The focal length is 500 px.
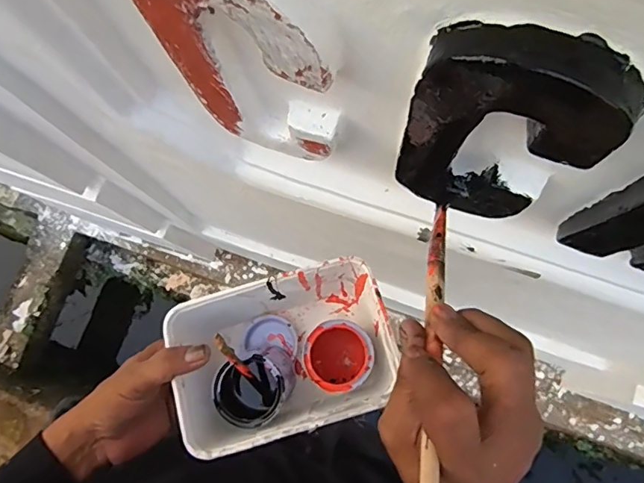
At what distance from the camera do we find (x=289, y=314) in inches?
18.35

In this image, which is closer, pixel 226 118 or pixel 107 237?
pixel 226 118

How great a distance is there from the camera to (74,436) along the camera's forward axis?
1.287ft

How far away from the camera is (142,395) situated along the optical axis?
38.8 centimetres

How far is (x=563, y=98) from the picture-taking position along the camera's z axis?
18.9 centimetres

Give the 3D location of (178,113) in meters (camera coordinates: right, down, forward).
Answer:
(-0.113, -0.101, 0.391)

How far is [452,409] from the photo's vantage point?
21.4 cm

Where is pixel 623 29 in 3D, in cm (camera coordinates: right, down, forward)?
(10.3, -7.3, 16.7)

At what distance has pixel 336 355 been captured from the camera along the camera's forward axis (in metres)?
0.450

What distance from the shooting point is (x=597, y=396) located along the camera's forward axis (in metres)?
1.249

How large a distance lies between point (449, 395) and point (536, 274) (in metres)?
0.249

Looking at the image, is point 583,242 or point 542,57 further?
point 583,242

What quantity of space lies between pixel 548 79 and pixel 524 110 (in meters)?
0.023

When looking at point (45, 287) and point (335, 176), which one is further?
point (45, 287)

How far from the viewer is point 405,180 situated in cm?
33.7

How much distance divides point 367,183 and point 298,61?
0.684 ft

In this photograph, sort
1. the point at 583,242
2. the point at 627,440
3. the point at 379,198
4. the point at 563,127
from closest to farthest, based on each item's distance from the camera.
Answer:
the point at 563,127
the point at 583,242
the point at 379,198
the point at 627,440

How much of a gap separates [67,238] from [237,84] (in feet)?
4.474

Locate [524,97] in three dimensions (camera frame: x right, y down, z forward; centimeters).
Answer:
(8.1, -5.8, 19.6)

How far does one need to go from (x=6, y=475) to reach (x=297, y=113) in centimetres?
34.8

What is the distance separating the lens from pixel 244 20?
0.701 ft

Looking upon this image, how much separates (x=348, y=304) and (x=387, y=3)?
31.0 centimetres

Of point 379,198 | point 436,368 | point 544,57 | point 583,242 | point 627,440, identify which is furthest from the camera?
point 627,440
